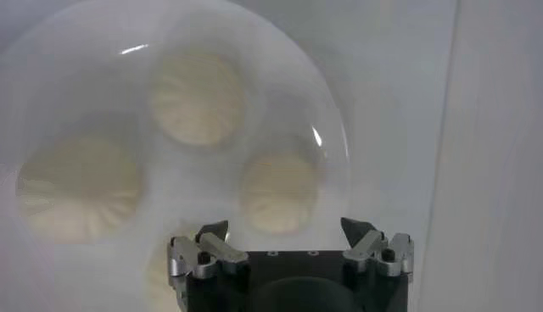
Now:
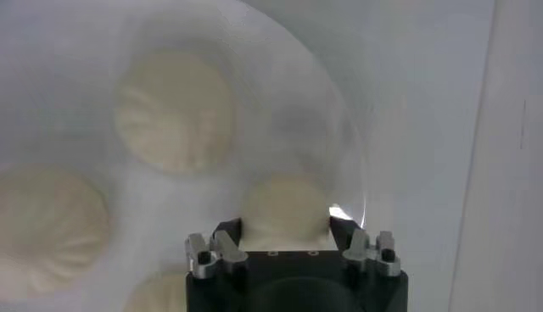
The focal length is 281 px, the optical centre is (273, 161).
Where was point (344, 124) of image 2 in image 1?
[330, 115]
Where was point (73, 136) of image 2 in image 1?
[115, 112]
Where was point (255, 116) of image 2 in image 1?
[259, 105]
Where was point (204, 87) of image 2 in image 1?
[220, 79]
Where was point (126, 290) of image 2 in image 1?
[149, 241]
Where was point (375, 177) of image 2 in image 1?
[355, 162]
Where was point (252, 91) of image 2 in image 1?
[257, 84]
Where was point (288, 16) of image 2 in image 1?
[288, 27]
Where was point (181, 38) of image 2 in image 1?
[205, 39]
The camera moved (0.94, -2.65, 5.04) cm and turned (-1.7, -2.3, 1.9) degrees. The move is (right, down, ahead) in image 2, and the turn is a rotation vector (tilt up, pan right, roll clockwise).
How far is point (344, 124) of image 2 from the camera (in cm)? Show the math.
In image 1: (330, 115)
Lens distortion: small
Without the rotation = (330, 115) rotated by (1.7, 2.3, -1.9) degrees = (340, 104)
Parallax in y = 104 − 124 = -20 px
Pixels from centre = 104 − 161 = -57 px
Depth = (focal length × move down − pixels from centre × move ahead) / parallax = (281 × (-2.65) − (-57) × 5.04) / (-20) = (-744.65 − (-287.28)) / (-20) = -457.37 / (-20) = 22.9 cm
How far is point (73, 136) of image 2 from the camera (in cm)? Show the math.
In image 1: (115, 112)
Lens distortion: small
Without the rotation = (115, 112) rotated by (1.7, 2.3, -1.9) degrees = (127, 110)
Parallax in x = 127 − 73 = 54 px
Pixels from centre = 127 − 273 = -146 px
Depth = (focal length × move right − pixels from centre × move ahead) / parallax = (281 × 0.94 − (-146) × 5.04) / 54 = (264.14 − (-735.84)) / 54 = 999.98 / 54 = 18.5 cm
